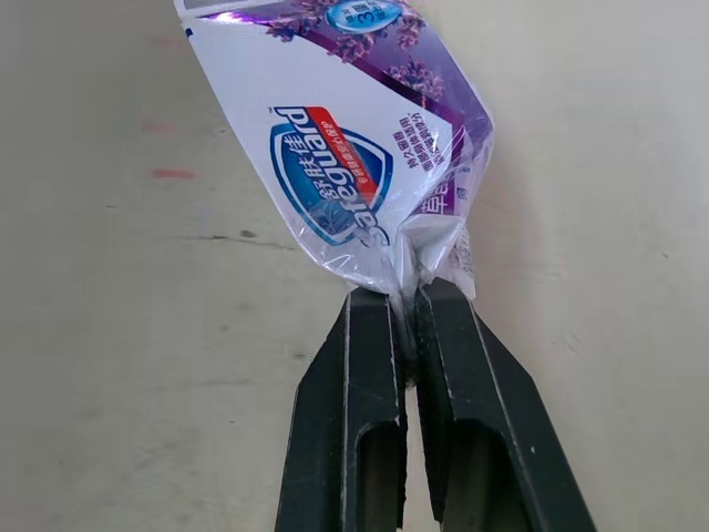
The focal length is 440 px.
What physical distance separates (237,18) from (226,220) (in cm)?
6.0

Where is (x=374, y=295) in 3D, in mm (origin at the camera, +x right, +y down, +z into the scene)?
(4, 6, 87)

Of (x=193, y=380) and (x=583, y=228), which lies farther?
(x=583, y=228)

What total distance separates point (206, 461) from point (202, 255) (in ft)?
0.17

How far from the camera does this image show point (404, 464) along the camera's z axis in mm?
63

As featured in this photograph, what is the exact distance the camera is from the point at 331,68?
0.12 m

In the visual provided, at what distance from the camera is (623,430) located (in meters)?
0.12

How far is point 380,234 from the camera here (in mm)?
100

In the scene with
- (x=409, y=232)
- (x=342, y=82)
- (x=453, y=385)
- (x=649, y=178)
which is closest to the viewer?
(x=453, y=385)

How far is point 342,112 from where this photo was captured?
12.0 cm

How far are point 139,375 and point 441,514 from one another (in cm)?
7.9

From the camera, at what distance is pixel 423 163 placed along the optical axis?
11.2 cm

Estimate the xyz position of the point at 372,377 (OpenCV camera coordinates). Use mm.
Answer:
(3, 17, 65)

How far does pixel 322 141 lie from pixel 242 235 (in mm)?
35

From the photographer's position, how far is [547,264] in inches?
5.40

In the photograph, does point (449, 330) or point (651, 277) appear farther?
point (651, 277)

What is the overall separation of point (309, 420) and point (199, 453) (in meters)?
0.06

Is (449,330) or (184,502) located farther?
(184,502)

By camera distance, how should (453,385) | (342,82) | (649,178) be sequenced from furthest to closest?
1. (649,178)
2. (342,82)
3. (453,385)

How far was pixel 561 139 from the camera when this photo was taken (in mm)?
158

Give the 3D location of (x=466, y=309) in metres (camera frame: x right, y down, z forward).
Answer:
(0.019, 0.008, 0.076)

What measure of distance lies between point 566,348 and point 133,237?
0.13m

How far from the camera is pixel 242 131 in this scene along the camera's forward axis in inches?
4.78
